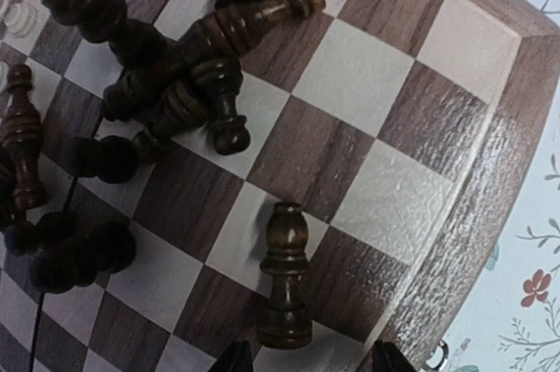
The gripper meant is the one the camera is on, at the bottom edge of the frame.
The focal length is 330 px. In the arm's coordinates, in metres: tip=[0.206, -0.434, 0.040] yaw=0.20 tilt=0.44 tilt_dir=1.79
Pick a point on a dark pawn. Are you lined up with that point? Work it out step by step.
Dark pawn: at (284, 325)
Where the gripper would land: (312, 342)
Error right in the image ≈ -0.008 m
Error up in the image ≈ 0.013 m
Image right, in the arm's axes = (cos(yaw), sin(yaw)) = (cos(0.20), sin(0.20)) = (0.980, 0.199)
Image up, in the arm's axes = (-sin(yaw), cos(yaw)) = (-0.199, 0.980)
Move = error right × image right + error up × image up = -0.008 × (0.980, 0.199) + 0.013 × (-0.199, 0.980) = (-0.010, 0.011) m
Goal = tip + move = (0.206, -0.434) + (-0.010, 0.011) = (0.196, -0.423) m
Length of the move = √((-0.010)² + 0.011²) = 0.015 m
Lined up (within 0.02 m)? 0.015 < 0.02, so yes
